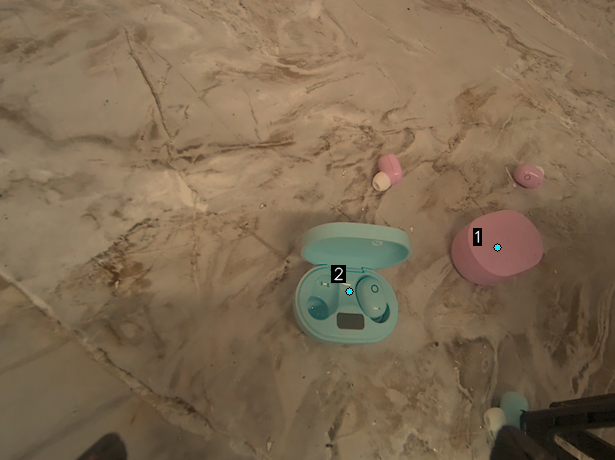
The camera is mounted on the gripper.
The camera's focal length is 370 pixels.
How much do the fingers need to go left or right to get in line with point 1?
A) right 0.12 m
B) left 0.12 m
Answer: A
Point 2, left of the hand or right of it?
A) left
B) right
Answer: B
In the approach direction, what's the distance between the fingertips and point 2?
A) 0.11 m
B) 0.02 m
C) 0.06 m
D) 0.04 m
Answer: A
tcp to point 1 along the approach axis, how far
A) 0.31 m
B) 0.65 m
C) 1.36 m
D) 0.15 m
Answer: D
